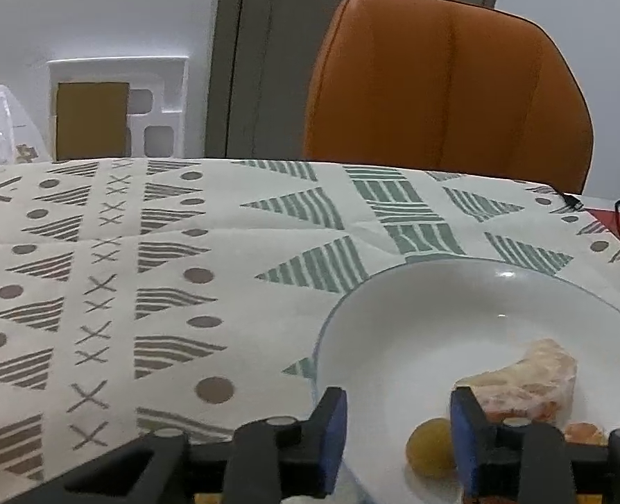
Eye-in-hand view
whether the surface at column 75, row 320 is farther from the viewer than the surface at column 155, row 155 nope
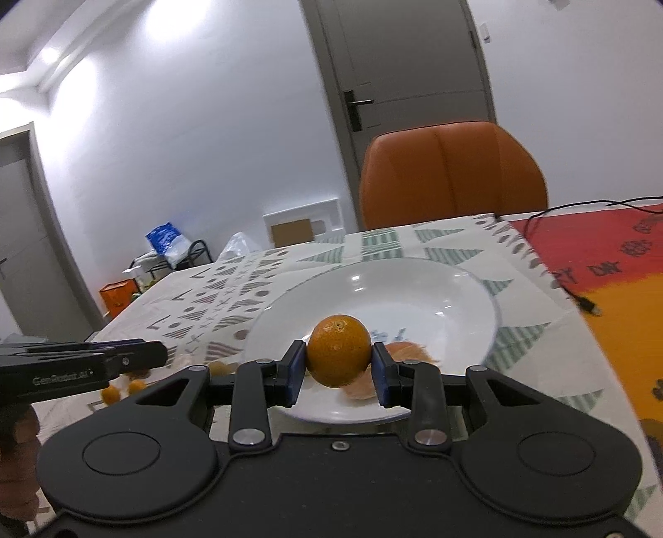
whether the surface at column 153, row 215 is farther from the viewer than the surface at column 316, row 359 yep
